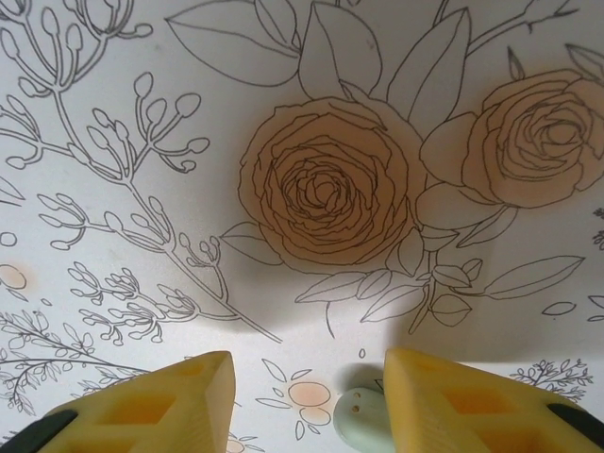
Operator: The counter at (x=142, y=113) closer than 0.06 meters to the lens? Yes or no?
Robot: No
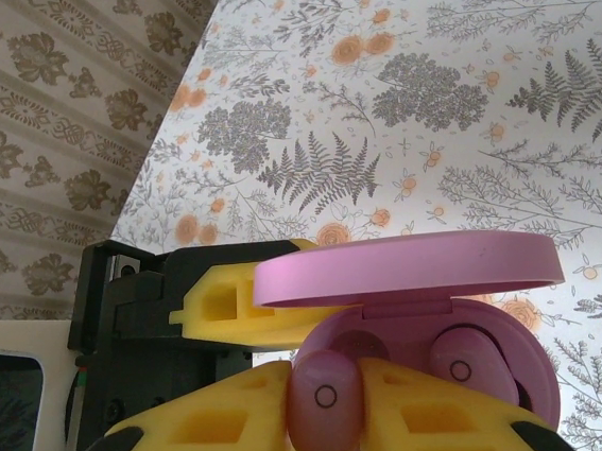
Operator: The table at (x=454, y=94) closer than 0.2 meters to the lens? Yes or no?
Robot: No
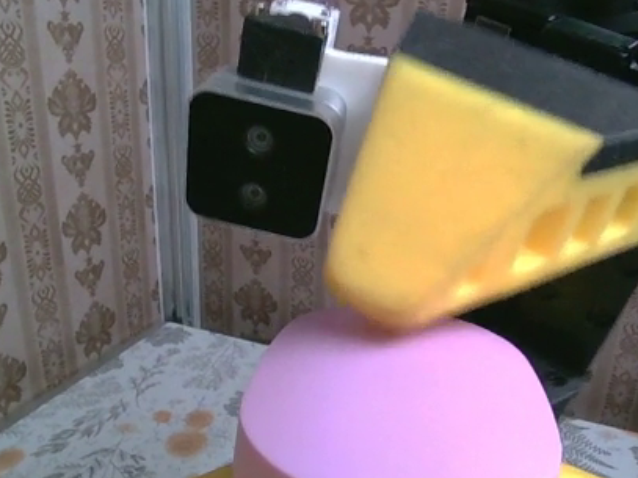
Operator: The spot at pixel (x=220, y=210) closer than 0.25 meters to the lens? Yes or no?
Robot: Yes
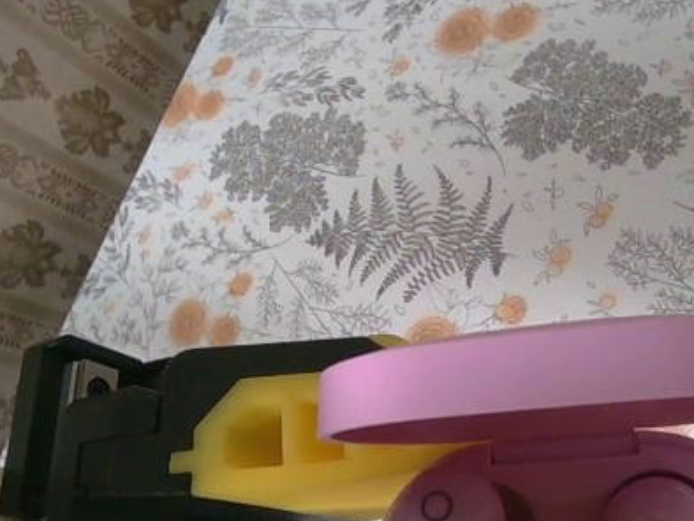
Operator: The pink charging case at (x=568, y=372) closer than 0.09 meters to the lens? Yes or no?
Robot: Yes
